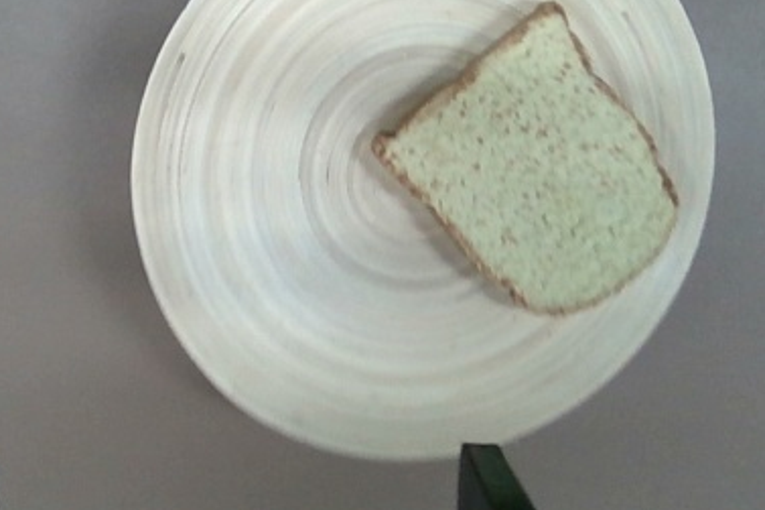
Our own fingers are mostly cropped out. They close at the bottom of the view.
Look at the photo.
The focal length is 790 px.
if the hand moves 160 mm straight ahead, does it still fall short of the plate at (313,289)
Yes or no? yes
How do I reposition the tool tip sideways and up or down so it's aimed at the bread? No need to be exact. 140 mm to the right, 58 mm up
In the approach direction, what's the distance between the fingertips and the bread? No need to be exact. roughly 248 mm
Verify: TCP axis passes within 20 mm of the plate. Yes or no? no
